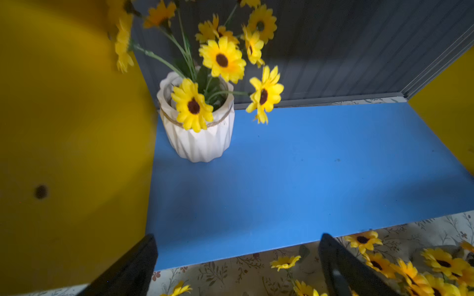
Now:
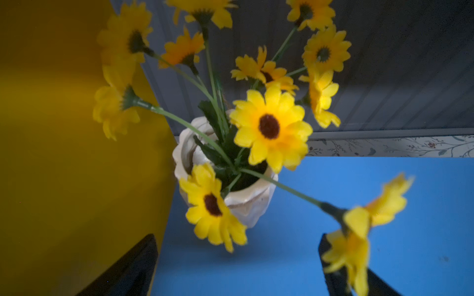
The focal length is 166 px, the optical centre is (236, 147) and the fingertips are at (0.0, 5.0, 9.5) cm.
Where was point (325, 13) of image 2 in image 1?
out of view
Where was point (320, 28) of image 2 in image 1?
[255, 5]
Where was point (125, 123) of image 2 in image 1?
[126, 64]
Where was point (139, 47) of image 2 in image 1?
[131, 9]
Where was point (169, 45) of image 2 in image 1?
[151, 10]
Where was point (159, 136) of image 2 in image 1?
[141, 91]
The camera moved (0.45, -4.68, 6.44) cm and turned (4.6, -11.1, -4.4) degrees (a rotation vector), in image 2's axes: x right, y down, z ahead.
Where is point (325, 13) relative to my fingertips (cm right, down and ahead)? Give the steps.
In image 1: out of view, so can't triangulate
Estimated depth ≈ 10.8 cm
Right of the camera ≈ 5.7 cm
Down from the camera ≈ -8.2 cm
From the fingertips = (right, down, depth) − fingertips = (5.7, -8.2, 10.8) − (0.0, 5.0, 9.5) = (5.7, -13.2, 1.3) cm
Would closing now pinch that exact spot? no
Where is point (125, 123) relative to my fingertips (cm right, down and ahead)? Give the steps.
In image 1: (126, 64)
Lens distortion: small
Without the rotation = (126, 64) rotated by (-4.6, 11.1, 4.4) degrees = (175, 81)
Disparity in x = 175 − 125 = 50 px
Pixels from centre = 175 − 236 = -61 px
Depth = (focal length × move right − pixels from centre × move ahead) / disparity = (166 × 0.45 − (-61) × 6.44) / 50 = (74.7 − (-392.84)) / 50 = 467.54 / 50 = 9.4 cm
Right of the camera = (x − centre x) × depth / focal length = (125 − 236) × 9.4 / 166 = -6.3 cm
Down from the camera = (y − centre y) × depth / focal length = (123 − 147) × 9.4 / 166 = -1.4 cm
From the fingertips = (right, down, depth) − fingertips = (-6.3, -1.4, 9.4) − (0.0, 5.0, 9.5) = (-6.3, -6.4, -0.1) cm
Would closing now pinch that exact spot? no
